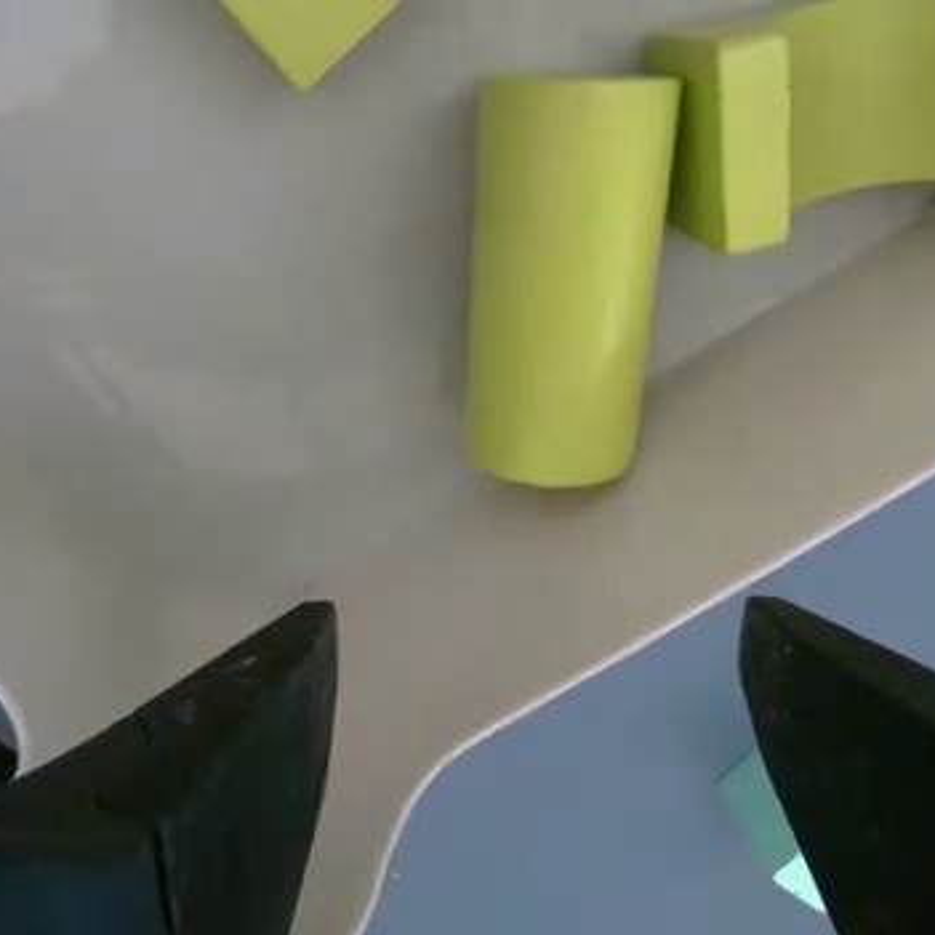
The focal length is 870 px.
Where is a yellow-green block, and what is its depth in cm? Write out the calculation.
Location: (574, 134)
Opposite edges: (564, 487), (580, 77)
Apparent size = √((580 - 564)² + (487 - 77)²) = 410 px
Real size ≈ 6.0 cm
Depth = focal length · real size / apparent size = 870 · 6.0 / 410 = 12.7 cm
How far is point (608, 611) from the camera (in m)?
0.12
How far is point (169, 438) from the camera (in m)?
0.15
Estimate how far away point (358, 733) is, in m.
0.13
